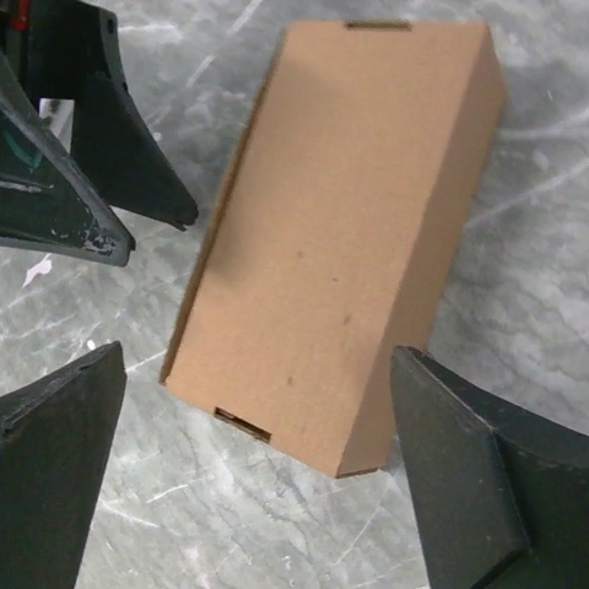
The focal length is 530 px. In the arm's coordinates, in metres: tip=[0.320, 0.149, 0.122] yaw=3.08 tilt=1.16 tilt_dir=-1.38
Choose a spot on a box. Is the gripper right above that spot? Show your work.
Box: pixel (350, 184)
Going straight down, the gripper lands at: (344, 373)
Gap right in the image ≈ 0.004 m
Gap up in the image ≈ 0.075 m
Image right, in the arm's axes = (cos(yaw), sin(yaw)) = (cos(3.08), sin(3.08)) = (-0.998, 0.062)
Image up, in the arm's axes = (-sin(yaw), cos(yaw)) = (-0.062, -0.998)
Move = gap right · image right + gap up · image up = 0.004 · (-0.998, 0.062) + 0.075 · (-0.062, -0.998) = (-0.009, -0.075) m
Target = tip + move = (0.320, 0.149) + (-0.009, -0.075) = (0.311, 0.074) m
Distance to move = √((-0.009)² + (-0.075)²) = 0.076 m
Lined up (within 0.02 m)? 0.076 ≥ 0.02, so no
